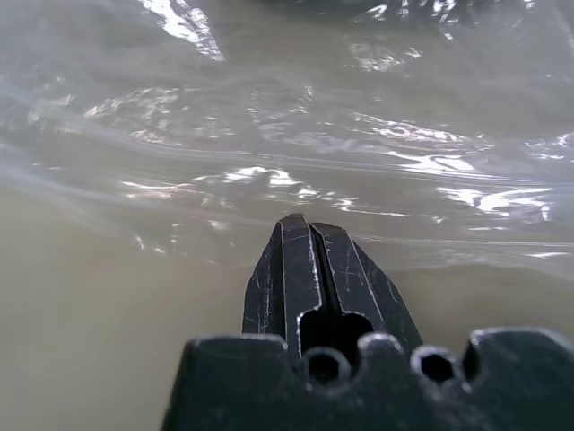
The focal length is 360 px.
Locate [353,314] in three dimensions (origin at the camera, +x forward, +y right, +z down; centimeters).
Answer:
(6.1, 1.2, 1.7)

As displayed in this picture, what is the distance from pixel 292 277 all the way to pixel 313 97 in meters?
0.077

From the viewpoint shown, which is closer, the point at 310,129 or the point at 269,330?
the point at 269,330

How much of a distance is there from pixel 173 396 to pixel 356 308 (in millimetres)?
33

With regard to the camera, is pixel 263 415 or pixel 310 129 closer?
pixel 263 415

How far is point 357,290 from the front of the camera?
0.215 feet

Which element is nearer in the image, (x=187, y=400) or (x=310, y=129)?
(x=187, y=400)

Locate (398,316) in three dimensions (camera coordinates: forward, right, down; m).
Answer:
(0.062, 0.020, 0.018)

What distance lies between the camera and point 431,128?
0.119 metres

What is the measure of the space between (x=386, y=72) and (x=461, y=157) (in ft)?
0.142

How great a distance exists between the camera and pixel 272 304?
6.4cm

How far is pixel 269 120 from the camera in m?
0.123

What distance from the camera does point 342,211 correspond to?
104 mm

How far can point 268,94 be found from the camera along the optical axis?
13.1 centimetres

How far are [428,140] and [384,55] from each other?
41 millimetres

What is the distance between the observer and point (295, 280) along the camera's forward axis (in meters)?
0.067

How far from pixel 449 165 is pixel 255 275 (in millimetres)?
74

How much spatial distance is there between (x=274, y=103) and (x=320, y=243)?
6.9 centimetres

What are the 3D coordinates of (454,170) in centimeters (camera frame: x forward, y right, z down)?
(10.9, 5.3, -1.4)

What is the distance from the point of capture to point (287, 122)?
12.1 cm

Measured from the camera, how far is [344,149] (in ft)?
0.368
